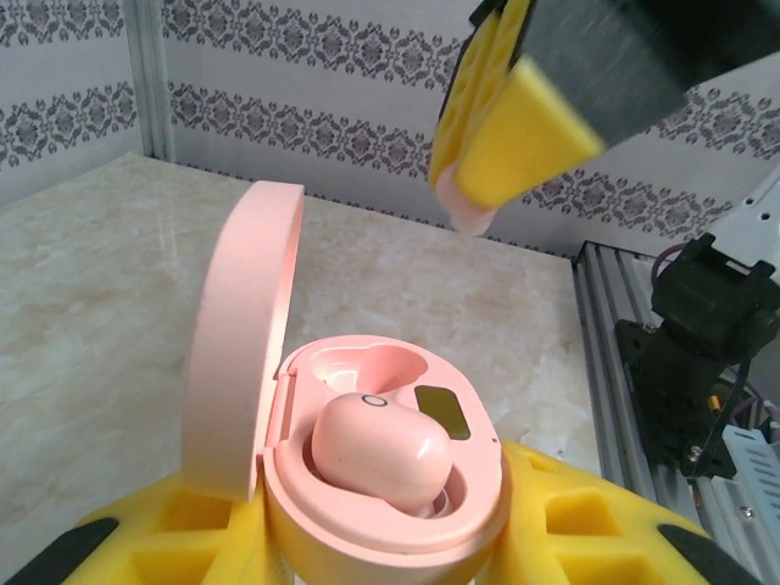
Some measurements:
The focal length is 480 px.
To set a cup at the far left of the pair in the image, next to which object should it go, the earbud near (378, 447) or the lid?
Answer: the lid
If a pointer moved straight across the picture from left to right, would it pass the lid before the earbud near (378, 447)?
Answer: yes
